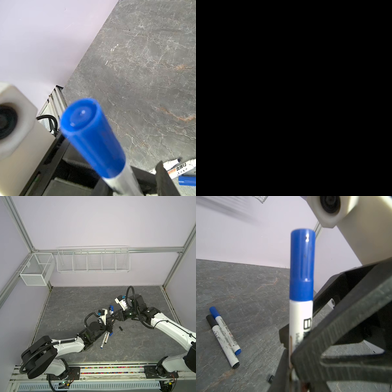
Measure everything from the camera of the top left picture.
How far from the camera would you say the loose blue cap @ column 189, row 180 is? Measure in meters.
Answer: Roughly 0.220 meters
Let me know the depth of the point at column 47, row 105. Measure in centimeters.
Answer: Roughly 75.6 centimeters
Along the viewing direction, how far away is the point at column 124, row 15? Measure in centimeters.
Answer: Roughly 51.6 centimeters
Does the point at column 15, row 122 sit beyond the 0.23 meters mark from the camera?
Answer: Nope
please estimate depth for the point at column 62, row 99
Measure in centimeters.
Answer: Roughly 67.1 centimeters
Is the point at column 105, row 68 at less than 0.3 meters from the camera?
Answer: Nope
